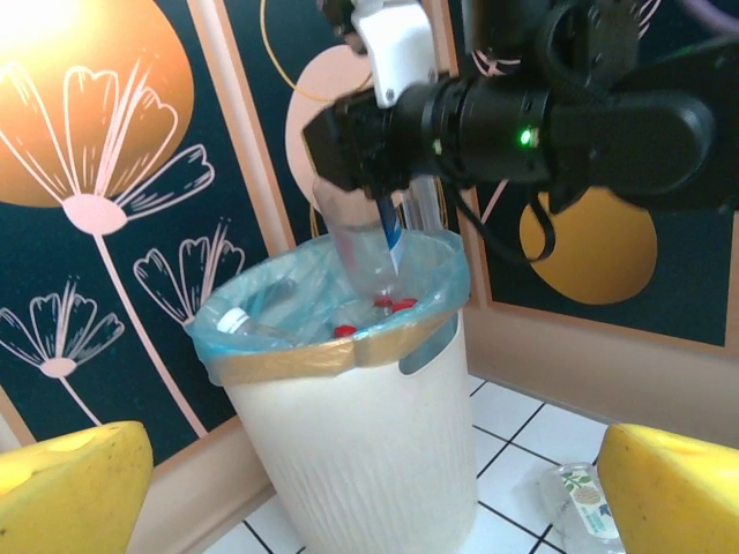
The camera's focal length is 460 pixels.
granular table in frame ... false
